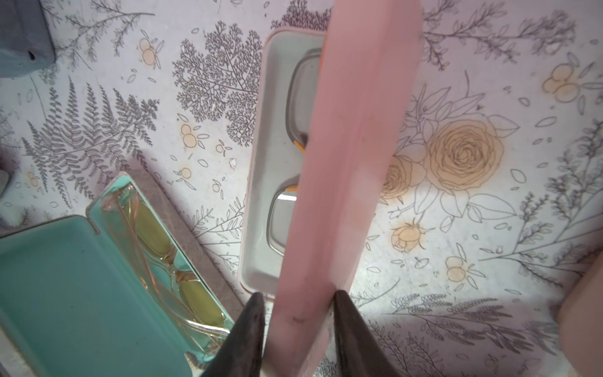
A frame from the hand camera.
The depth at the spot at pixel [201, 305] is 7 inches.
The distance between the camera and the spot at pixel [147, 165] comes out to 7 inches.
Measured from the camera, the spot at pixel [89, 25] is 6 inches away.
